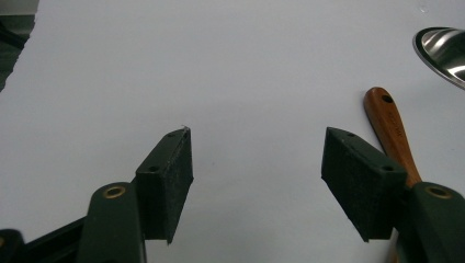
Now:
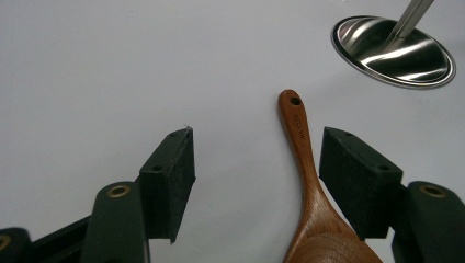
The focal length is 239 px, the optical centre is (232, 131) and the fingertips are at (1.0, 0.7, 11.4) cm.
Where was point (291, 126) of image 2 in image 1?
[385, 123]
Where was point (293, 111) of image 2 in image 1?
[386, 108]
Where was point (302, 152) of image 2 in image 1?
[400, 150]
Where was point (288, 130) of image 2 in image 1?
[382, 127]
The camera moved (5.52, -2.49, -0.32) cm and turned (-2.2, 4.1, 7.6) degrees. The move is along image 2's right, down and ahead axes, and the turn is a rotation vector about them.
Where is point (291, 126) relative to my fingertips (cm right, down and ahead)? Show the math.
Same point in image 1: (385, 123)
Lens distortion: small
Without the rotation = (385, 123) rotated by (2.2, -4.1, -7.6) degrees = (360, 96)
Parallax in x = 360 - 291 = 69 px
Pixels from centre = 360 - 232 = 128 px
Depth = (focal length * move right - pixels from centre * move ahead) / parallax = (239 * 5.52 - 128 * (-0.32)) / 69 = (1319.28 - (-40.96)) / 69 = 1360.24 / 69 = 19.7 cm
Right of the camera = (x - centre x) * depth / focal length = (291 - 232) * 19.7 / 239 = 4.9 cm
Down from the camera = (y - centre y) * depth / focal length = (126 - 131) * 19.7 / 239 = -0.4 cm
From the fingertips = (right, down, depth) - fingertips = (4.9, -0.4, 19.7) - (1.0, 0.7, 11.4) = (3.9, -1.1, 8.3) cm
Between the fingers? no
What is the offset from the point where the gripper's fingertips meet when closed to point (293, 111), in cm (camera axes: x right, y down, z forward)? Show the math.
Same point in image 1: (386, 108)
Lens distortion: small
Without the rotation = (386, 108) rotated by (2.2, -4.1, -7.6) degrees = (359, 81)
Parallax in x = 359 - 293 = 66 px
Pixels from centre = 359 - 232 = 127 px
Depth = (focal length * move right - pixels from centre * move ahead) / parallax = (239 * 5.52 - 127 * (-0.32)) / 66 = (1319.28 - (-40.64)) / 66 = 1359.92 / 66 = 20.6 cm
Right of the camera = (x - centre x) * depth / focal length = (293 - 232) * 20.6 / 239 = 5.3 cm
Down from the camera = (y - centre y) * depth / focal length = (111 - 131) * 20.6 / 239 = -1.7 cm
From the fingertips = (right, down, depth) - fingertips = (5.3, -1.7, 20.6) - (1.0, 0.7, 11.4) = (4.3, -2.4, 9.2) cm
Between the fingers? no
